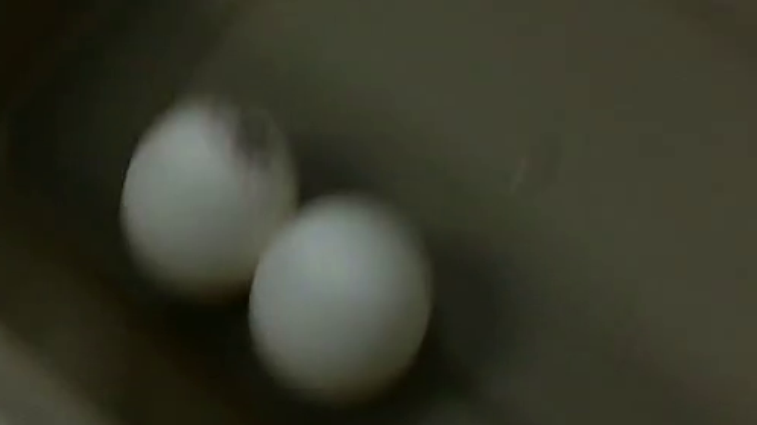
The width across the ball seen at (342, 281) works out to 38 millimetres.
